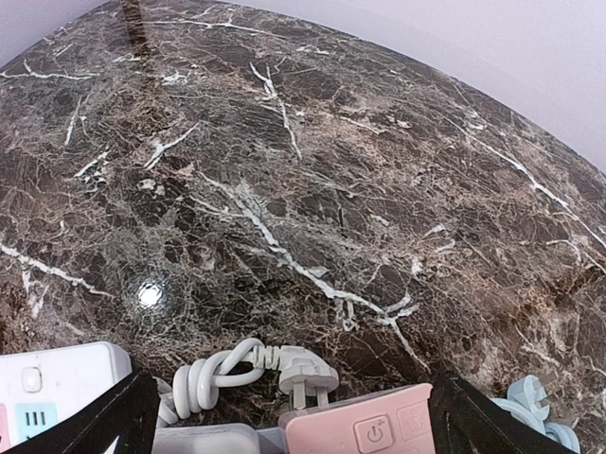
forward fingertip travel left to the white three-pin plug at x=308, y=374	2 in
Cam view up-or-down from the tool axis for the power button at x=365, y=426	down
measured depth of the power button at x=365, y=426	4 in
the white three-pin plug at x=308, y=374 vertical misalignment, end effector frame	down: 2 in
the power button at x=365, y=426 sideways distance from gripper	right: 1 in
